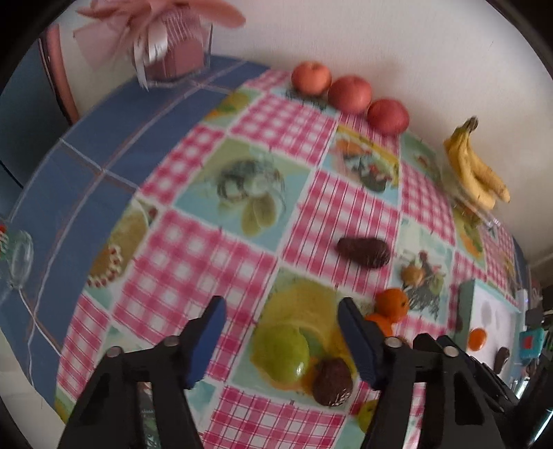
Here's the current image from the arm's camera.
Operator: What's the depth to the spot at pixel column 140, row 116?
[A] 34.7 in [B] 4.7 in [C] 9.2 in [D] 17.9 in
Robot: C
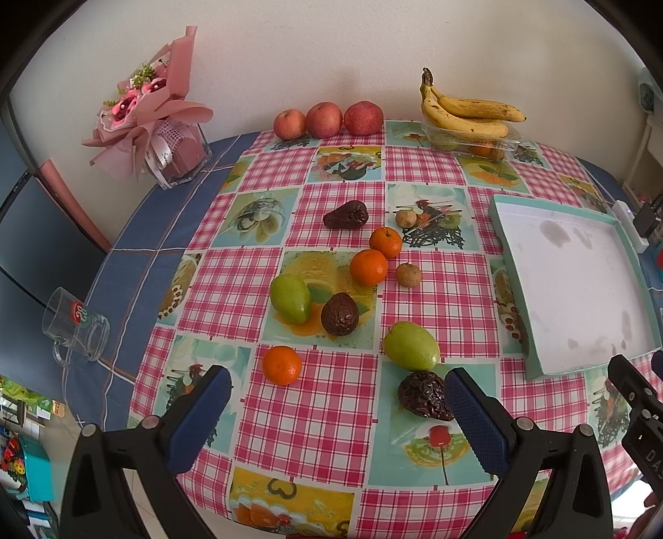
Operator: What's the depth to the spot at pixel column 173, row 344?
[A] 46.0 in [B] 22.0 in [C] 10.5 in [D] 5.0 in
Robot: C
